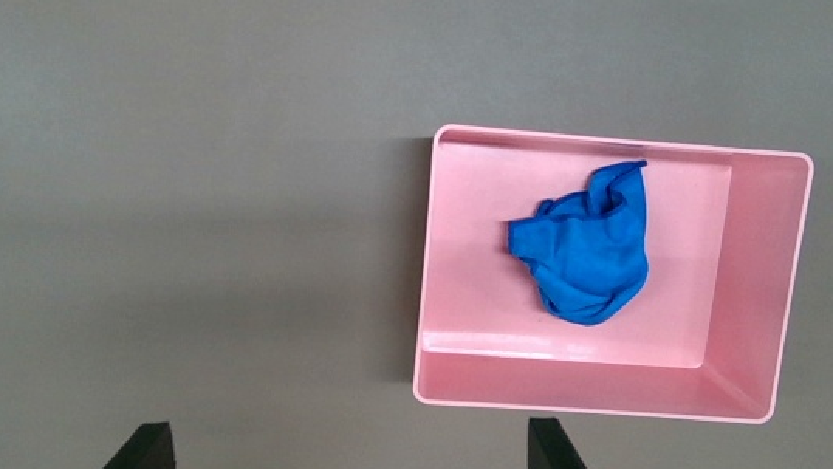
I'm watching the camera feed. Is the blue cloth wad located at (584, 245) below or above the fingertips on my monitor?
above
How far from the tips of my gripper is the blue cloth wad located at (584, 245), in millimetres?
441 mm
